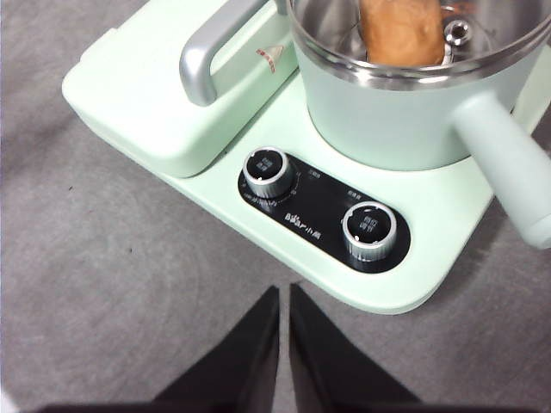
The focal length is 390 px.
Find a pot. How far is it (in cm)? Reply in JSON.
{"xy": [431, 116], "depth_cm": 22.2}
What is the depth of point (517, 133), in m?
0.199
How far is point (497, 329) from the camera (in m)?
0.267
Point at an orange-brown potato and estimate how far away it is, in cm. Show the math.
Pixel: (402, 29)
Opposite edges: (363, 33), (442, 33)
Size in the image = 442 - 363 = 79 px
True size ~ 4.8 cm
Depth = focal length * true size / size in the image = 390 * 4.8 / 79 = 23.7 cm
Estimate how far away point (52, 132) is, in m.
0.456
